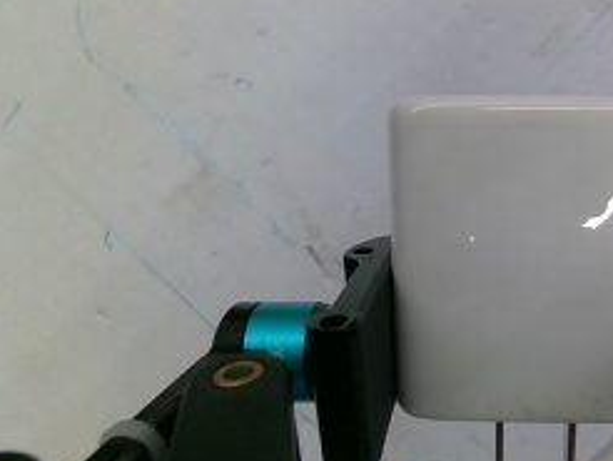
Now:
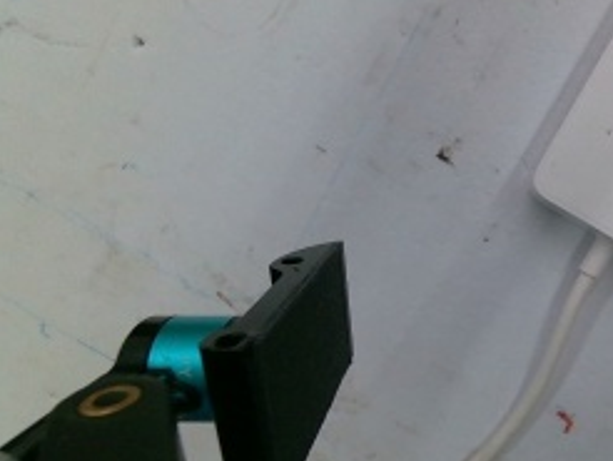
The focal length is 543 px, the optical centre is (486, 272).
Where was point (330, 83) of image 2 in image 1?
[493, 44]
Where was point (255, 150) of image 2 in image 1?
[389, 99]
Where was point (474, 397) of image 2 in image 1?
[564, 430]
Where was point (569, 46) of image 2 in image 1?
out of view
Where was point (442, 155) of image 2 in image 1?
hidden
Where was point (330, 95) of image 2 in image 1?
[490, 58]
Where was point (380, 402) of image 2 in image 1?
hidden
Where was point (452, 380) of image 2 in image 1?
hidden
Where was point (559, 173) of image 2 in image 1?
out of view
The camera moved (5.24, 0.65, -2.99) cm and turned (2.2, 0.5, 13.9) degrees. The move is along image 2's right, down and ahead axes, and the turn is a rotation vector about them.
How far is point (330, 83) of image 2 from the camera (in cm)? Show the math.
Same point in image 1: (493, 44)
Lens distortion: small
Without the rotation = (493, 44) rotated by (-2.2, -0.5, -13.9) degrees = (437, 73)
Parallax in x = 437 - 330 = 107 px
Pixels from centre = 437 - 486 = -49 px
Depth = (focal length * move right - pixels from centre * move ahead) / parallax = (543 * 5.24 - (-49) * (-2.99)) / 107 = (2845.32 - 146.51) / 107 = 2698.81 / 107 = 25.2 cm
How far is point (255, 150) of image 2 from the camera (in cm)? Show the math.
Same point in image 1: (389, 99)
Lens distortion: small
Without the rotation = (389, 99) rotated by (-2.2, -0.5, -13.9) degrees = (349, 150)
Parallax in x = 349 - 255 = 94 px
Pixels from centre = 349 - 486 = -137 px
Depth = (focal length * move right - pixels from centre * move ahead) / parallax = (543 * 5.24 - (-137) * (-2.99)) / 94 = (2845.32 - 409.63) / 94 = 2435.69 / 94 = 25.9 cm
